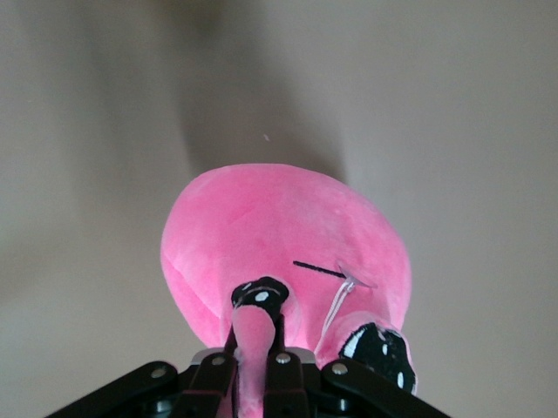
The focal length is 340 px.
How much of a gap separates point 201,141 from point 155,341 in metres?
0.311

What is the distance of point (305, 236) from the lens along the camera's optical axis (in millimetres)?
191

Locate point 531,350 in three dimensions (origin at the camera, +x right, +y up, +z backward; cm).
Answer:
(35.7, -20.0, -47.6)

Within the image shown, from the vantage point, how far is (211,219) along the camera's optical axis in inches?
7.75

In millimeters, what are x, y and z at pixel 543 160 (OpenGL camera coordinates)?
(329, 62, -419)

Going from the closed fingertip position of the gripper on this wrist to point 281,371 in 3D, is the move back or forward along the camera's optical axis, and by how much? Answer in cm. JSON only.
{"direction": "back", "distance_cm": 5.4}

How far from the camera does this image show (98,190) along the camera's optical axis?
461 mm

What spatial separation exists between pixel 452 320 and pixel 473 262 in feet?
0.293

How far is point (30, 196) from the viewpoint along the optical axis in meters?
0.469

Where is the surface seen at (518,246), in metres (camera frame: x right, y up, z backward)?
(0.316, -0.047, -0.445)

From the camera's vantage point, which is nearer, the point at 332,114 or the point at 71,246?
the point at 332,114

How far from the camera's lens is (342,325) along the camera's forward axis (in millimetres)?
150

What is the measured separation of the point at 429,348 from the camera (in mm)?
486

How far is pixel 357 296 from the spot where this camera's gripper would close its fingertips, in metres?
0.052

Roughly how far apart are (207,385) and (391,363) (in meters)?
0.085

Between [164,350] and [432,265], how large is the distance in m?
0.412

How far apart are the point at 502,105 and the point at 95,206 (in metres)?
0.546

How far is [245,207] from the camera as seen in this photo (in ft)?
0.665

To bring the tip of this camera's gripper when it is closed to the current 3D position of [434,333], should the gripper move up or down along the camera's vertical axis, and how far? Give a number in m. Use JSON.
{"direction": "down", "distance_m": 0.118}

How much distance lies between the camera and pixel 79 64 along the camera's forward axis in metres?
0.426

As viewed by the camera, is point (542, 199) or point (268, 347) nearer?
point (268, 347)

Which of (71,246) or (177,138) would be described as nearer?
(177,138)

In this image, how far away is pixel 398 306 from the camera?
176 mm

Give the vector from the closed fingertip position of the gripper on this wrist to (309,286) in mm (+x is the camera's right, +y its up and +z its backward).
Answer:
(25, 23, -2)

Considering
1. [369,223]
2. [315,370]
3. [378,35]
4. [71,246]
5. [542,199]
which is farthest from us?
[71,246]

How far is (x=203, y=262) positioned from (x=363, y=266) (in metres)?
0.087

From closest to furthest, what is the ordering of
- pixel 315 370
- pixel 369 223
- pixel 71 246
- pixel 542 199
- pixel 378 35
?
pixel 315 370, pixel 369 223, pixel 378 35, pixel 542 199, pixel 71 246
